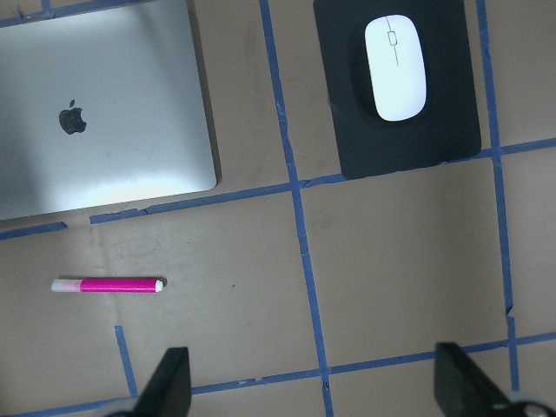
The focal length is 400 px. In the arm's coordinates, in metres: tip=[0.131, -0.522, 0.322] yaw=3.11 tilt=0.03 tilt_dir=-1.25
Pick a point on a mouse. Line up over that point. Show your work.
Mouse: at (394, 54)
Where the gripper would land: (294, 237)
Gap right in the image: about 0.110 m
Gap up in the image: about 0.200 m
Image right, in the arm's axes = (cos(yaw), sin(yaw)) = (cos(3.11), sin(3.11)) = (-1.000, 0.032)
Image up, in the arm's axes = (-sin(yaw), cos(yaw)) = (-0.032, -1.000)
Move = gap right * image right + gap up * image up = 0.110 * (-1.000, 0.032) + 0.200 * (-0.032, -1.000) = (-0.116, -0.196) m
New position = tip + move = (0.131, -0.522) + (-0.116, -0.196) = (0.015, -0.718) m
Length of the move = sqrt((-0.116)^2 + (-0.196)^2) = 0.228 m
Lined up to begin with (within 0.02 m)? 0.228 >= 0.02, so no
